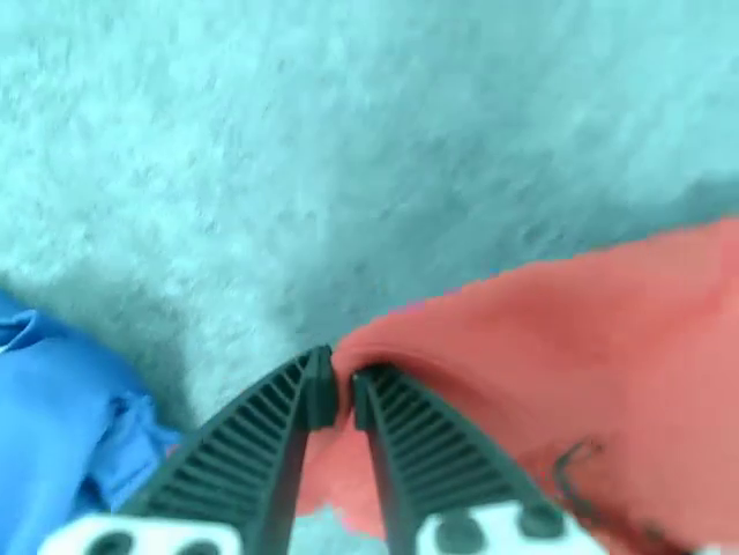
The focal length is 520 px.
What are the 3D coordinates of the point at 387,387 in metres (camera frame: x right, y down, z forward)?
(0.007, 0.026, 0.122)

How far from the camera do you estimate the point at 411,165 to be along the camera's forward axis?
18.0 centimetres

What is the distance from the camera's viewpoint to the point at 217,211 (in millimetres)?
186

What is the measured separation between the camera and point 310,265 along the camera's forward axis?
0.618 ft

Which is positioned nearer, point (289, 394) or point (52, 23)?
point (289, 394)

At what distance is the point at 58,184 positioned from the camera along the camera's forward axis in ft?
0.61

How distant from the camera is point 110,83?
0.592 feet

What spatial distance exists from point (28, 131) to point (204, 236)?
71 millimetres

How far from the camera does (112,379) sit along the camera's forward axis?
0.591 ft

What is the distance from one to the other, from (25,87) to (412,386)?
17.0cm

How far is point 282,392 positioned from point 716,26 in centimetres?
17.6

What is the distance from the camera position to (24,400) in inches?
6.62

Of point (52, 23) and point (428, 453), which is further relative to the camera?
point (52, 23)

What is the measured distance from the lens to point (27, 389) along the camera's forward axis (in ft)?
0.55

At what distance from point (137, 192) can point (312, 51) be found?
7.8cm

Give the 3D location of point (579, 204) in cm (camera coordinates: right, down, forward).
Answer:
(7.6, -2.4, 18.1)

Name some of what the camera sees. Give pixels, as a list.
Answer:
- red shirt (554, 370)

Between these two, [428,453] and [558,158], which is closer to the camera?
[428,453]
